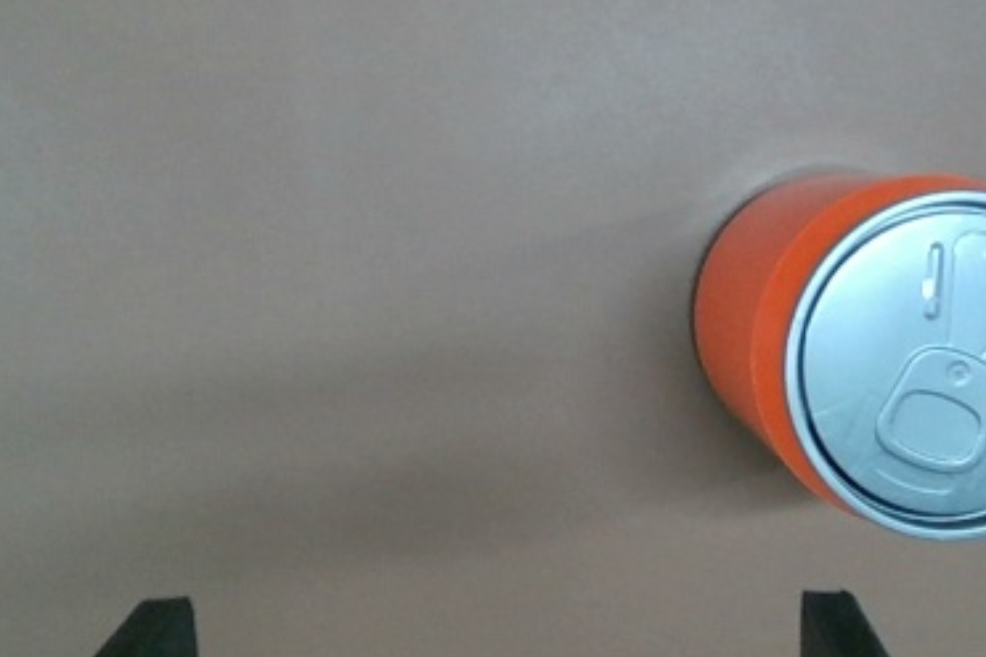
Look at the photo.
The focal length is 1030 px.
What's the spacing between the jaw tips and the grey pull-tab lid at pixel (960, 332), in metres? Around 0.365 metres
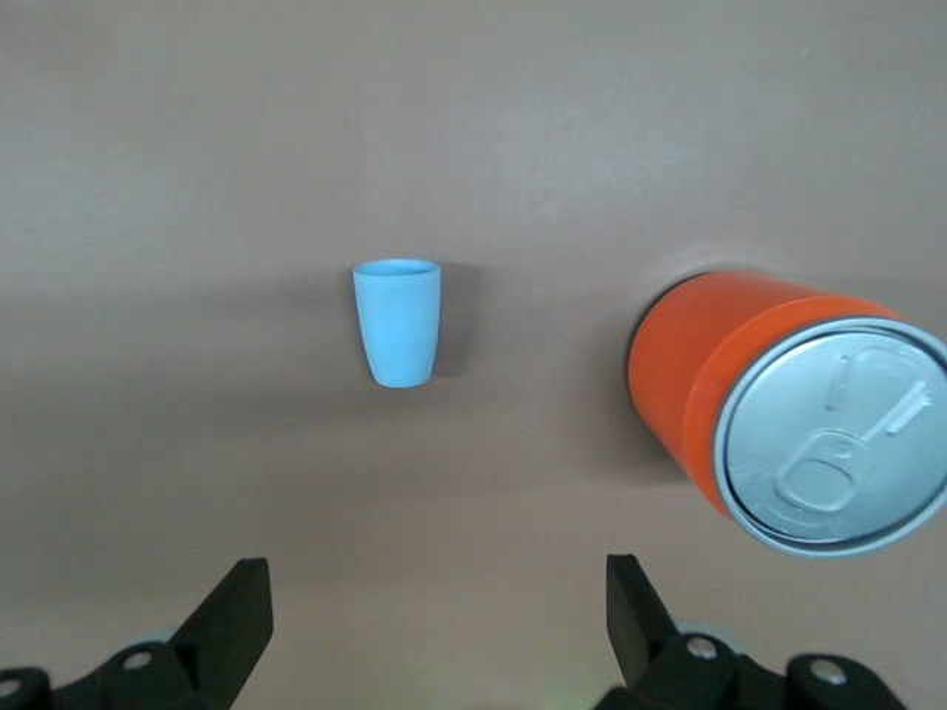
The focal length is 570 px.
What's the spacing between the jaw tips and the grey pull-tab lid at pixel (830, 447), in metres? Around 0.307 metres
